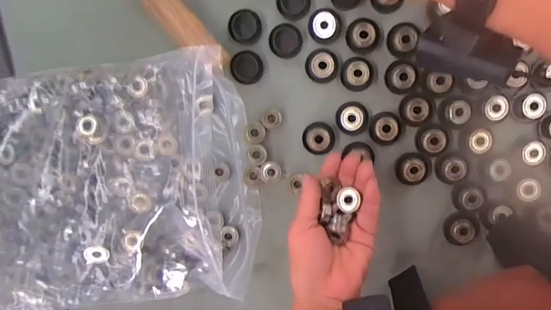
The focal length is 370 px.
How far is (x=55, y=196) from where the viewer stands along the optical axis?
35.1 cm

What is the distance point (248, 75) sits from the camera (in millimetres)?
359

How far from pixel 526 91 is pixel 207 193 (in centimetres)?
32.5

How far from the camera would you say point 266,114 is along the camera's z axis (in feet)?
1.20

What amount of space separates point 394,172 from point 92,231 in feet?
0.94

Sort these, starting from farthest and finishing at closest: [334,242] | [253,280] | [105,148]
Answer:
[253,280], [105,148], [334,242]

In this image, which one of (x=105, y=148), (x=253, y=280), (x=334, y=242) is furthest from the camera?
(x=253, y=280)

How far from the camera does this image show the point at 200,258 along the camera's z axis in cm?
36.8

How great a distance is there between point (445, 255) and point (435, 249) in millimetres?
11

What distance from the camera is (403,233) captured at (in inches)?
14.39

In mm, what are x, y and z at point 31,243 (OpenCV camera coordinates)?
(-225, 83, 361)

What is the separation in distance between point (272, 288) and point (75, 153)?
240mm

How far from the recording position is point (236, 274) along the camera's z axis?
0.37 metres

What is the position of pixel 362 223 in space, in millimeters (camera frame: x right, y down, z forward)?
(77, 61, 317)

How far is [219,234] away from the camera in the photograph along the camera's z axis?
0.38 metres

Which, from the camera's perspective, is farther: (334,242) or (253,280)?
(253,280)

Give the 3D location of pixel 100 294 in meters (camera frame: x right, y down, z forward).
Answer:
(-0.168, 0.135, 0.370)

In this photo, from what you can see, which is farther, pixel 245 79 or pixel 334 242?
pixel 245 79

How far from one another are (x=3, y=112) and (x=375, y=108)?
0.36m

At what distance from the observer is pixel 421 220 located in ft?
1.18

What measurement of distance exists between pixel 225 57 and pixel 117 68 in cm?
10.2

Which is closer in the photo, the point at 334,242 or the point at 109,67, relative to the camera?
the point at 334,242

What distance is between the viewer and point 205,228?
372mm
